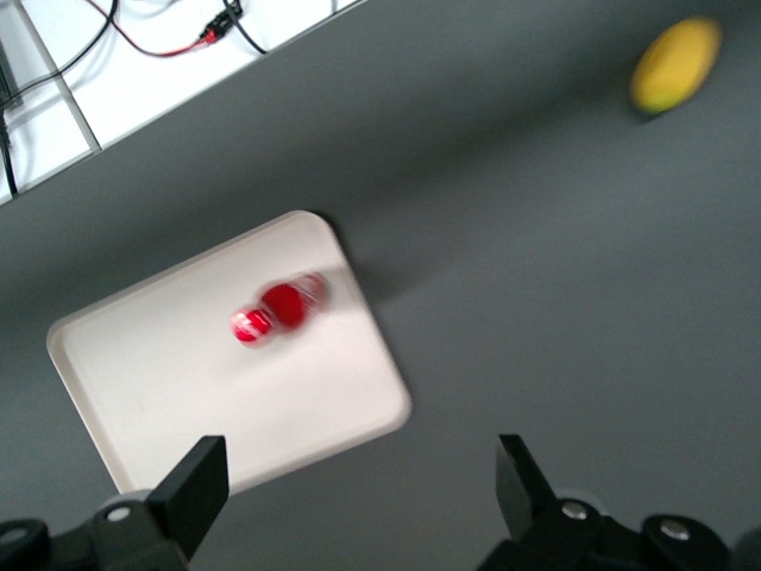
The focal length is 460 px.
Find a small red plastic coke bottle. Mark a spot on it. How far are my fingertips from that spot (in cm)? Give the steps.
Where the fingertips would meet: pixel (357, 443), depth ~ 15.5 cm
Small red plastic coke bottle: pixel (287, 303), depth ~ 40.2 cm
Forward = object depth - fingertip depth = 40.2 - 15.5 = 24.7 cm
Right of the fingertips ~ -7.7 cm
Down from the fingertips ~ -3.8 cm
Distance = sqrt(forward**2 + right**2 + down**2) = sqrt(24.7**2 + (-7.7)**2 + (-3.8)**2) = 26.1 cm
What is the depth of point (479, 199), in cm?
49.8
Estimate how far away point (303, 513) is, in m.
0.551
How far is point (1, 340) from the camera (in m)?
0.546
